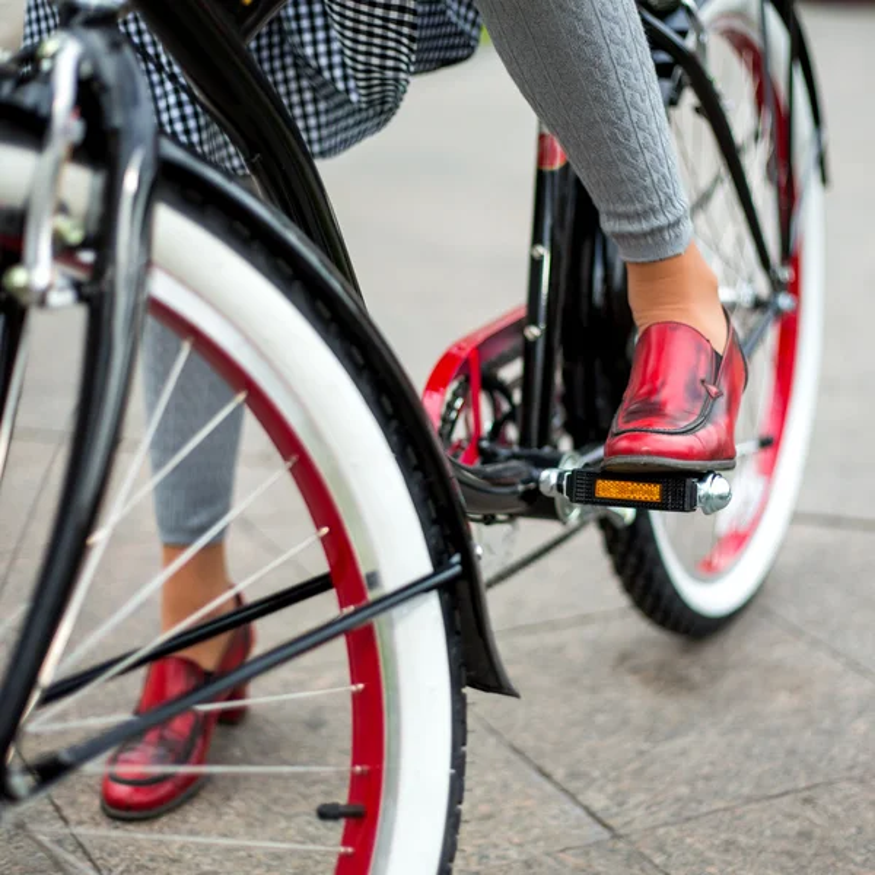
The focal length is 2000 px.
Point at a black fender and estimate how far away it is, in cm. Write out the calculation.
Position in the image: (391, 376)
Edge pixels: (168, 140), (514, 696)
Span in the image = √((514 - 168)² + (696 - 140)²) = 655 px
Physical span ≈ 41.7 cm
Distance = focal length × physical span / span in the image = 2000 × 41.7 / 655 = 127.3 cm
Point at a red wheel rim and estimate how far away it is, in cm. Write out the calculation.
Position in the image: (785, 327)
Edge pixels: (724, 572), (759, 47)
Span in the image = √((759 - 724)² + (572 - 47)²) = 526 px
Physical span ≈ 56.7 cm
Distance = focal length × physical span / span in the image = 2000 × 56.7 / 526 = 215.6 cm
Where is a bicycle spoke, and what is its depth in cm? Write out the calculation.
Position in the image: (110, 527)
Edge pixels: (40, 687), (188, 340)
Span in the image = √((188 - 40)² + (687 - 340)²) = 377 px
Physical span ≈ 22.1 cm
Distance = focal length × physical span / span in the image = 2000 × 22.1 / 377 = 117.2 cm
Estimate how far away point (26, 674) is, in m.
1.121
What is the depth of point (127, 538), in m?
2.272
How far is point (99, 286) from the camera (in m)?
1.142
